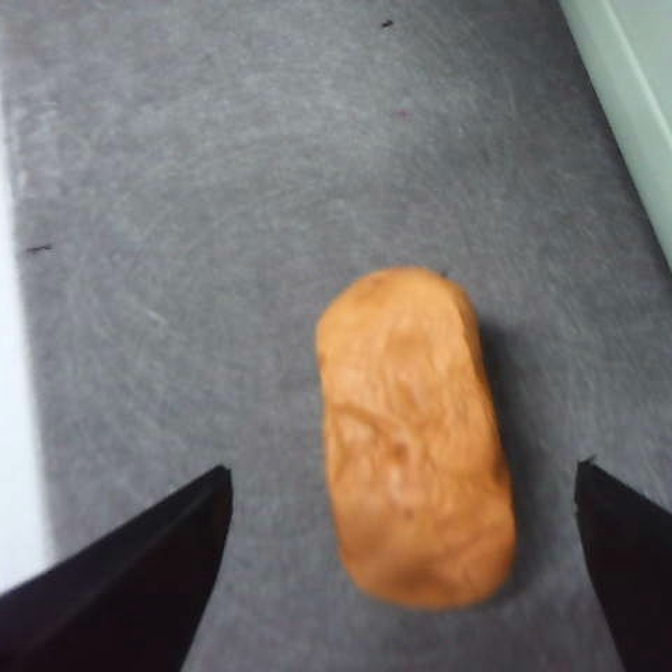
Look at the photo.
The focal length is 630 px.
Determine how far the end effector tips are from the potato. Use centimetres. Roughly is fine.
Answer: The straight-line distance between the gripper tips and the potato is 4 cm.
